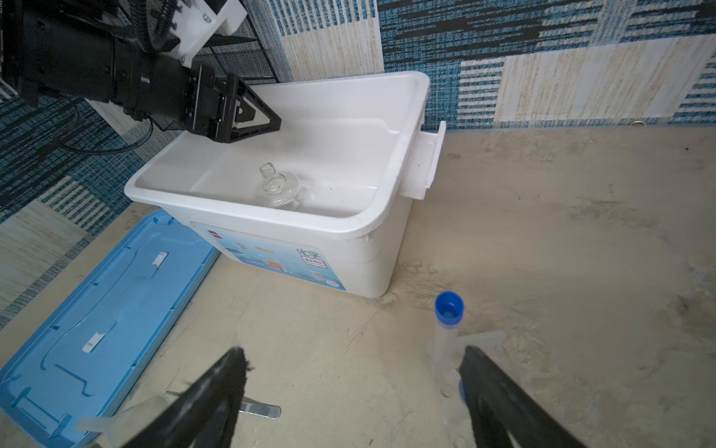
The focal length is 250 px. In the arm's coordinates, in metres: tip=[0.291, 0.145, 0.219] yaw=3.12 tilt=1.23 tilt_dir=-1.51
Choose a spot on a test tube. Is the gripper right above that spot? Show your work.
Test tube: pixel (448, 302)
Where the gripper would land: (401, 430)
Offset right in the image ~ 0.047 m
Offset up in the image ~ 0.039 m
Image right, in the arm's axes = (cos(yaw), sin(yaw)) = (cos(3.12), sin(3.12)) = (-1.000, 0.022)
Image up, in the arm's axes = (-sin(yaw), cos(yaw)) = (-0.022, -1.000)
Move = offset right * image right + offset up * image up = 0.047 * (-1.000, 0.022) + 0.039 * (-0.022, -1.000) = (-0.048, -0.038) m
Goal = tip + move = (0.291, 0.145) + (-0.048, -0.038) = (0.243, 0.107) m
Length of the move = sqrt((-0.048)**2 + (-0.038)**2) = 0.061 m
Lined up (within 0.02 m)? 0.061 >= 0.02, so no
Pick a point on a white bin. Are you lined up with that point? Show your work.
White bin: pixel (351, 142)
Where the gripper would land: (401, 430)
Offset right in the image ~ -0.024 m
Offset up in the image ~ 0.327 m
Image right, in the arm's axes = (cos(yaw), sin(yaw)) = (cos(3.12), sin(3.12)) = (-1.000, 0.022)
Image up, in the arm's axes = (-sin(yaw), cos(yaw)) = (-0.022, -1.000)
Move = offset right * image right + offset up * image up = -0.024 * (-1.000, 0.022) + 0.327 * (-0.022, -1.000) = (0.017, -0.328) m
Goal = tip + move = (0.291, 0.145) + (0.017, -0.328) = (0.308, -0.183) m
Length of the move = sqrt(0.017**2 + (-0.328)**2) = 0.328 m
Lined up (within 0.02 m)? 0.328 >= 0.02, so no
